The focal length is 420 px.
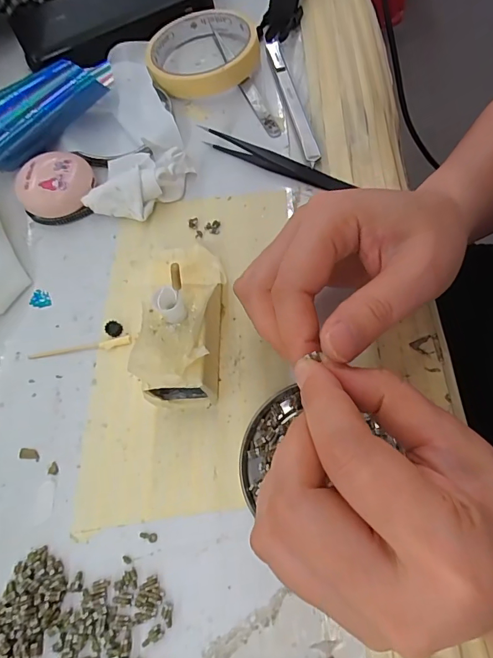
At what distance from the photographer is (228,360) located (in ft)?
0.784

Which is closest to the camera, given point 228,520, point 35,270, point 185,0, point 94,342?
point 228,520

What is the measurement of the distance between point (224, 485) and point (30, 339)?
146 mm

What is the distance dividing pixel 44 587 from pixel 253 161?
0.880 feet

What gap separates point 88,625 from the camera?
0.197 metres

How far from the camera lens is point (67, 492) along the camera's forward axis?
0.745 feet

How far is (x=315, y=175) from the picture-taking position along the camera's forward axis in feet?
0.898

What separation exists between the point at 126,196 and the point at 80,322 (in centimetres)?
8.5

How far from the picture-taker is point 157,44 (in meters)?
0.343

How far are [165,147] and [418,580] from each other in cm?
29.7

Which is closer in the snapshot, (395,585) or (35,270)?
(395,585)

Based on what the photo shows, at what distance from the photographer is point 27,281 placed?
0.922 feet

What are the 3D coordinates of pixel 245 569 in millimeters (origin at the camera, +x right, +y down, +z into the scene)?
(1, 111, 198)

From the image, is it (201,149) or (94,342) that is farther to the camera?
(201,149)

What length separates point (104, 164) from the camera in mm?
310

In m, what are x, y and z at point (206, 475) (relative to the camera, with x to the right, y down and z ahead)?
(-0.018, 0.074, 0.217)

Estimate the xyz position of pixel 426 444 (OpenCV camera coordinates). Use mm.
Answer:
(64, 40, 140)

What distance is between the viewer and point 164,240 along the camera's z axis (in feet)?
0.904

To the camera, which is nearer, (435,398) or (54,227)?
(435,398)

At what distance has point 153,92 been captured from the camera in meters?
0.326

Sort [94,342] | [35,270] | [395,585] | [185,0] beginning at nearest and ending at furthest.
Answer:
[395,585], [94,342], [35,270], [185,0]

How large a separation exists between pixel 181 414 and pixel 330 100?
24.4 cm

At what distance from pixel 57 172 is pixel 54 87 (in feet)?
0.180
